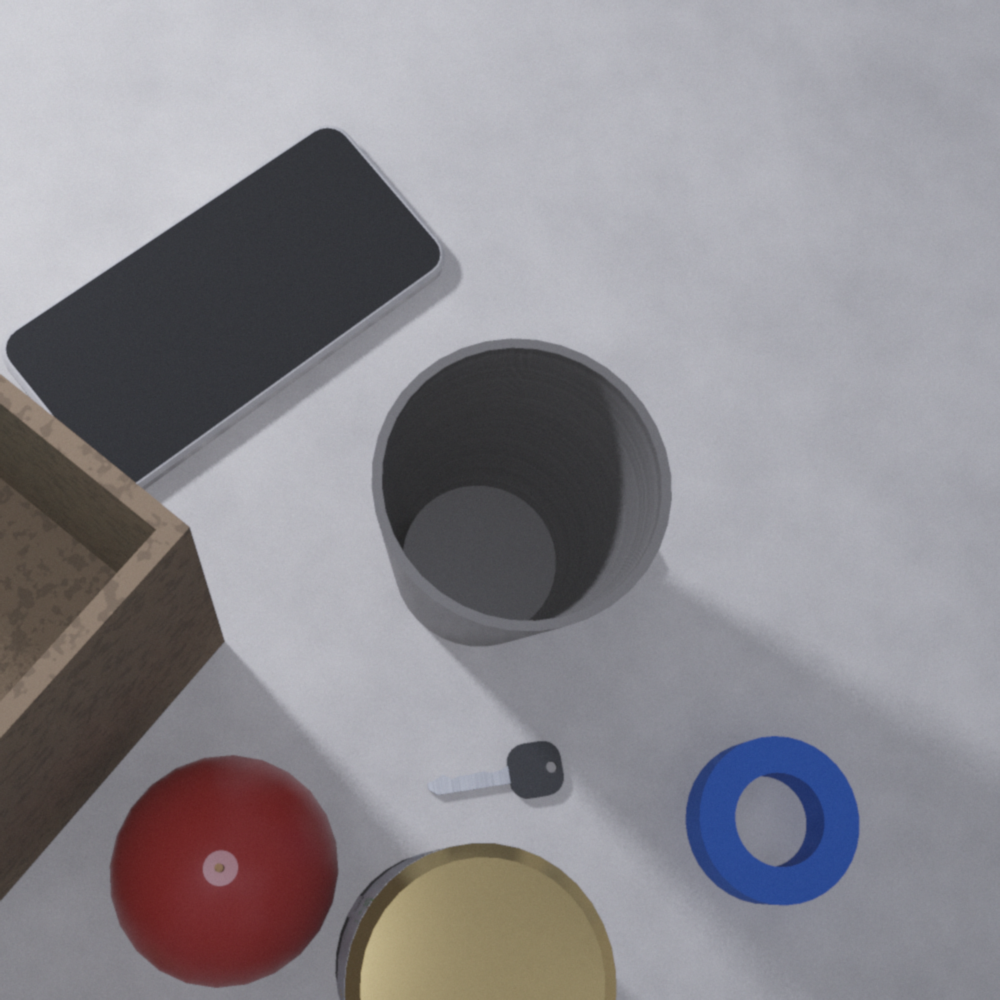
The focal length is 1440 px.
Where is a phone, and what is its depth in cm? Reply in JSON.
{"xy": [225, 305], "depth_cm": 53.1}
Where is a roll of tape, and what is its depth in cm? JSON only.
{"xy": [817, 801], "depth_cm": 50.5}
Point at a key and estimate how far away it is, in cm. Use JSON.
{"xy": [517, 773], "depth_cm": 50.7}
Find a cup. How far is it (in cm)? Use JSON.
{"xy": [518, 491], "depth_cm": 52.7}
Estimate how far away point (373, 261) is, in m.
0.543
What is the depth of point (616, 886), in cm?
50.4
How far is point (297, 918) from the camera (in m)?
0.435
